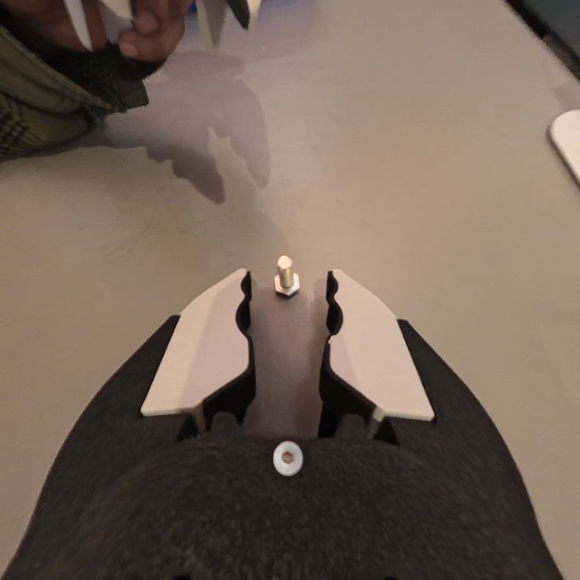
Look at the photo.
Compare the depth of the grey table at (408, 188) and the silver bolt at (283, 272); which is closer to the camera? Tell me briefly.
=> Closer: the silver bolt
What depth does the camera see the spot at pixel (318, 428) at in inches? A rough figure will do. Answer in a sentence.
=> The camera is 6 in from the spot at pixel (318, 428).
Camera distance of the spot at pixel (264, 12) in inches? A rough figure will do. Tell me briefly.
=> Around 11 in.
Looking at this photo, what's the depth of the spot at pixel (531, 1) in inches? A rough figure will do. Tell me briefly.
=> Estimated at 10 in.
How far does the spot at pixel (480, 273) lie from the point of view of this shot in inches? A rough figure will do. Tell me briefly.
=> About 7 in.
